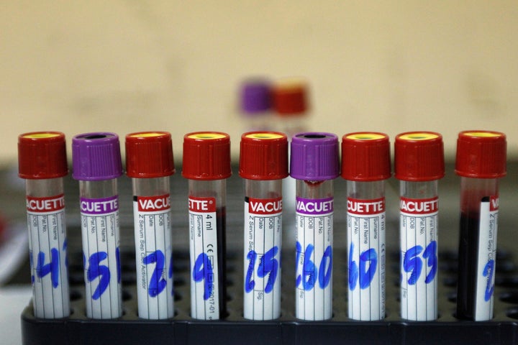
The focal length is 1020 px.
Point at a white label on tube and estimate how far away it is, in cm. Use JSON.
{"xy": [153, 256], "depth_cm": 34.6}
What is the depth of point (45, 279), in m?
0.350
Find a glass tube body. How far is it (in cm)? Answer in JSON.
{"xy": [475, 247], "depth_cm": 34.0}
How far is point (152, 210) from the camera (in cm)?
34.3
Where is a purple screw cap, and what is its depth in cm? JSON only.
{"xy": [96, 157], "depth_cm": 33.9}
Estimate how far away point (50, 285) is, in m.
0.350
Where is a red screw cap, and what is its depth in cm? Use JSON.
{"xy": [481, 154], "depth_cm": 33.1}
